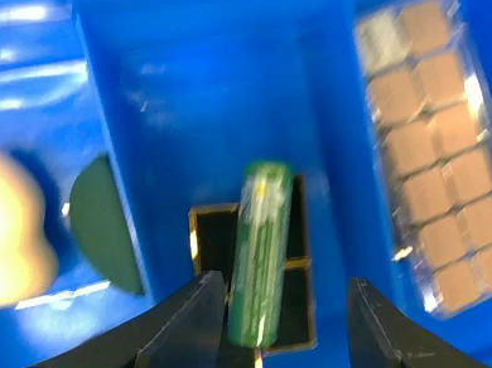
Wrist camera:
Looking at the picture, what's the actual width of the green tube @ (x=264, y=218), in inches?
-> 0.7 in.
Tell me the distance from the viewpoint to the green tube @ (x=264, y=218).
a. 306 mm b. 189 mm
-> b
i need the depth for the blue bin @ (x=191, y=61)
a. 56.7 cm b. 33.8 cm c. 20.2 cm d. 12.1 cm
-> c
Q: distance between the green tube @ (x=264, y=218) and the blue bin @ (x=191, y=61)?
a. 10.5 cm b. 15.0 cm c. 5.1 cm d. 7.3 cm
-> d
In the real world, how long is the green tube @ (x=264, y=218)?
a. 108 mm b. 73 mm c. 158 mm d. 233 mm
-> b
